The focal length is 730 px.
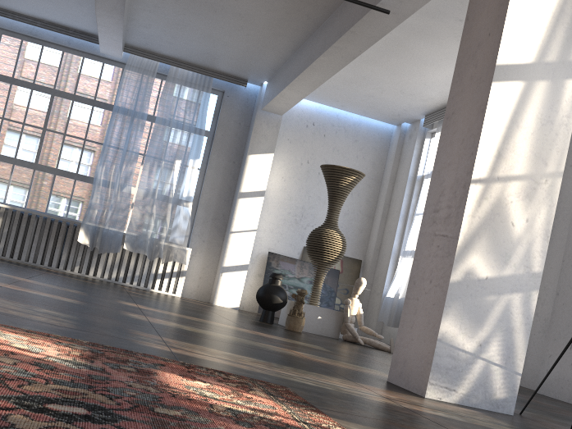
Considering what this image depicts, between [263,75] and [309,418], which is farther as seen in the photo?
[263,75]

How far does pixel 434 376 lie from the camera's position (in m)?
4.21

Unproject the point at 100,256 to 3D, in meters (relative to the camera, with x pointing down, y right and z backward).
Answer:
(0.70, -3.11, -12.09)

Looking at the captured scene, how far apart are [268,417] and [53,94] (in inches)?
439

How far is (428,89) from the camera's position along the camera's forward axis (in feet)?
37.0

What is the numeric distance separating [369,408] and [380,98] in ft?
31.5

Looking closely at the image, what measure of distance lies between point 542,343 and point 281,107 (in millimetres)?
6040

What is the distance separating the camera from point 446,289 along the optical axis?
4.27m

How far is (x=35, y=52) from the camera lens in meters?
12.3

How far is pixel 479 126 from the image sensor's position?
174 inches

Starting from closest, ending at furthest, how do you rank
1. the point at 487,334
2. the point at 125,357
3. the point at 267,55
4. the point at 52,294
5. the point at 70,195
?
1. the point at 125,357
2. the point at 487,334
3. the point at 52,294
4. the point at 267,55
5. the point at 70,195

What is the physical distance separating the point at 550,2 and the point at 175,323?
344 cm

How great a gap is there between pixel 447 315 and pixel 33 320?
7.57 ft

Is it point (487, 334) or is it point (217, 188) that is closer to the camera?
point (487, 334)

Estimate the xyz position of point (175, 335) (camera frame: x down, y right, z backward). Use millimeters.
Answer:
(770, -707, -4589)

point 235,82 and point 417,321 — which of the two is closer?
point 417,321

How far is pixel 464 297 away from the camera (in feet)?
14.1

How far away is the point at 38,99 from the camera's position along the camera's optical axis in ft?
40.3

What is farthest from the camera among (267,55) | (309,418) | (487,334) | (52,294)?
(267,55)

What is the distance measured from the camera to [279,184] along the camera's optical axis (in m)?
13.3

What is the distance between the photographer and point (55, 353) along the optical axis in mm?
2476

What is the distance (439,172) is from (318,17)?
5217mm

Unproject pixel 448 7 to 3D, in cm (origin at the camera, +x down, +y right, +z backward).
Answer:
(-232, 182, -836)
